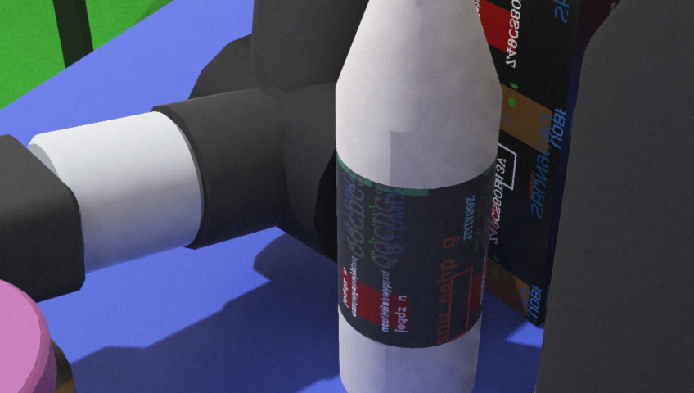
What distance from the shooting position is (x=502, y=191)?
1.442 ft

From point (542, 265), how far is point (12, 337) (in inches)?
9.80

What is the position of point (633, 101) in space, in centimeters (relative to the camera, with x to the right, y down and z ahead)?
(4.2, -1.4, 14.4)

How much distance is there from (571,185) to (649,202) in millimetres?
26

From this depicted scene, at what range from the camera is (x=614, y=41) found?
0.15 m

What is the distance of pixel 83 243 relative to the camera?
0.37 metres

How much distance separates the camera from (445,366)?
39.5 centimetres

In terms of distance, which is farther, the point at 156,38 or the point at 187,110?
the point at 156,38

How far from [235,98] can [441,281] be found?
120 millimetres

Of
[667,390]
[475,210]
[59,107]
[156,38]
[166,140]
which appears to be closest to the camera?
[667,390]

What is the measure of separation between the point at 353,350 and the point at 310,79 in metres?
0.12

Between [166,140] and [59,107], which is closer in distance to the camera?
[166,140]

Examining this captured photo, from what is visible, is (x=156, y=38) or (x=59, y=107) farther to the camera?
(x=156, y=38)

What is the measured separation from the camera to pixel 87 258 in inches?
14.71

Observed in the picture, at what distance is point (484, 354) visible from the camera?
440mm

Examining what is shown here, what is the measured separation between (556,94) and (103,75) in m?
0.37

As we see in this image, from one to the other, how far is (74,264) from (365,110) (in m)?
0.12

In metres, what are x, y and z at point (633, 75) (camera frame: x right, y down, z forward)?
(0.042, -0.018, 0.145)

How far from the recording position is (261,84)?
0.43 meters

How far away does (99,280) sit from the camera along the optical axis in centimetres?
48.4

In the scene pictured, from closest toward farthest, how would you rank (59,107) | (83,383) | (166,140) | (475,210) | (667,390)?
1. (667,390)
2. (475,210)
3. (166,140)
4. (83,383)
5. (59,107)

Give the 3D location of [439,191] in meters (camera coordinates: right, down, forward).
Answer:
(0.032, -0.002, 0.344)

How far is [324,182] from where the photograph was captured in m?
0.40
